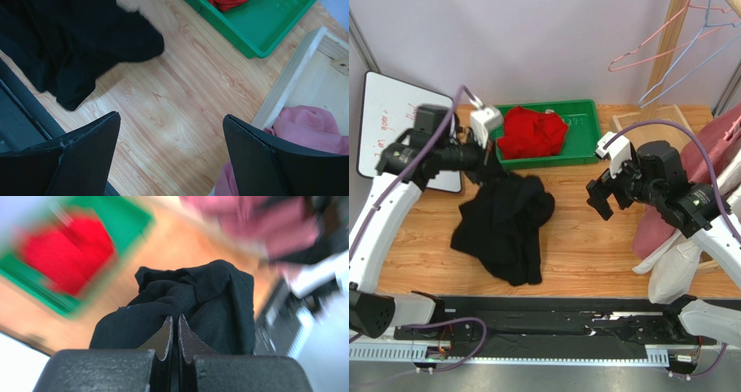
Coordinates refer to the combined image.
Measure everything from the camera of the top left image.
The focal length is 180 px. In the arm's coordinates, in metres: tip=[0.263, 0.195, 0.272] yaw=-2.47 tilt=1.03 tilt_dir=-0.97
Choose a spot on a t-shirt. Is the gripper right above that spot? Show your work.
T-shirt: at (74, 37)
Spot straight below the gripper: (159, 121)
Gap right in the picture ~ -0.174 m
Gap up in the picture ~ 0.168 m
Picture right, in the arm's axes = (cos(yaw), sin(yaw)) = (cos(-2.47), sin(-2.47)) = (-0.783, -0.622)
Picture up, in the arm's axes = (-sin(yaw), cos(yaw)) = (0.622, -0.783)
Move = gap right * picture right + gap up * picture up = -0.174 * (-0.783, -0.622) + 0.168 * (0.622, -0.783) = (0.241, -0.023) m
Goal = tip + move = (0.263, 0.195) + (0.241, -0.023) = (0.504, 0.172) m
Length of the move = sqrt(0.241**2 + (-0.023)**2) = 0.242 m
Lined up (within 0.02 m)? 0.242 >= 0.02, so no
